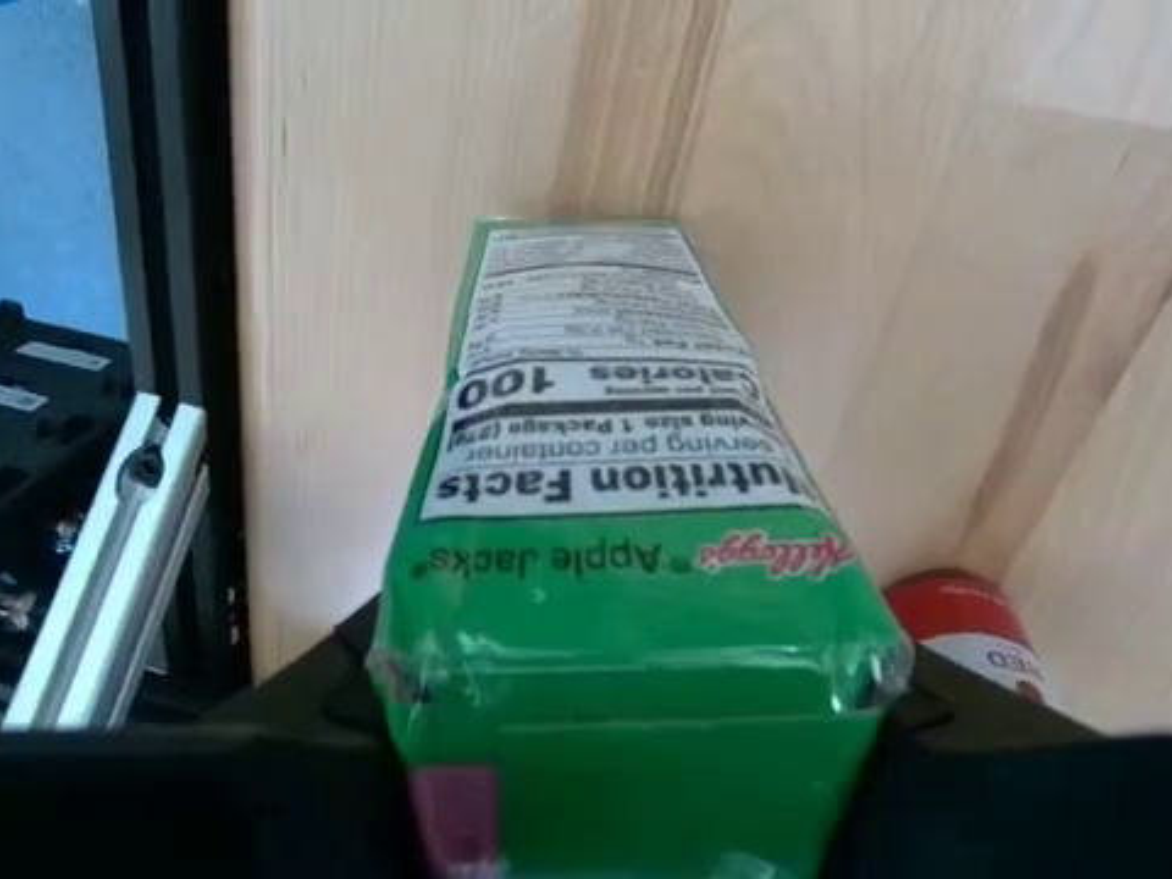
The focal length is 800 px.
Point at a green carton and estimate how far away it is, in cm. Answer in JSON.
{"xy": [640, 655], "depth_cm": 5.3}
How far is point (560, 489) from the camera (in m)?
0.067
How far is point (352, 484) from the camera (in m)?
0.211
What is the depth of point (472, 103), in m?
0.158
